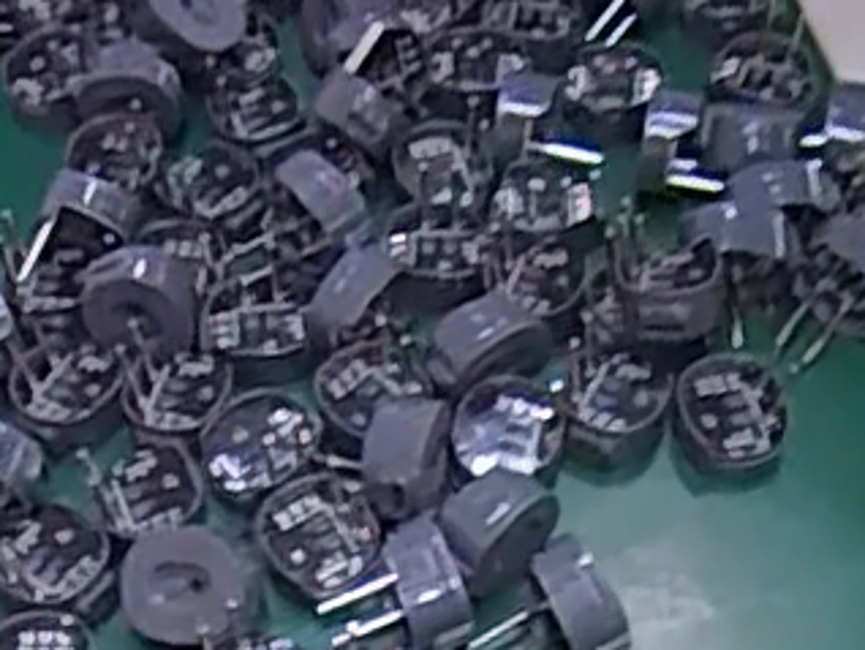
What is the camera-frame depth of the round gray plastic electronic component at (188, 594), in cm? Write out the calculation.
Opposite edges: (119, 588), (259, 589)
True size across the line of sight ~ 3.1 cm
Size in the image = sqrt((259 - 119)**2 + (589 - 588)**2) = 140 px
Focal length ~ 1600 px
Distance from the camera = focal length * true size / size in the image = 1600 * 3.1 / 140 = 35.4 cm
